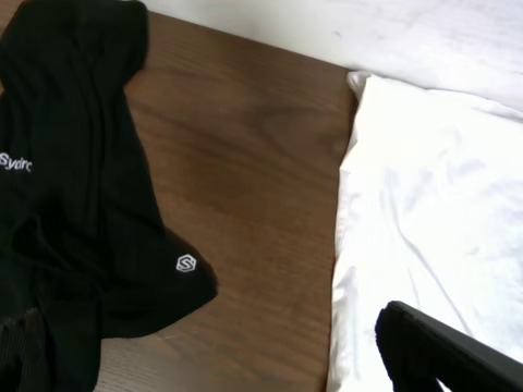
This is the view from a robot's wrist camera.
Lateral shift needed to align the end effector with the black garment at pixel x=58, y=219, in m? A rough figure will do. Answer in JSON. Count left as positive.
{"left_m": 0.14}
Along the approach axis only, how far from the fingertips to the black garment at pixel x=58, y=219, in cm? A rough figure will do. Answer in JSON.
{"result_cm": 21}
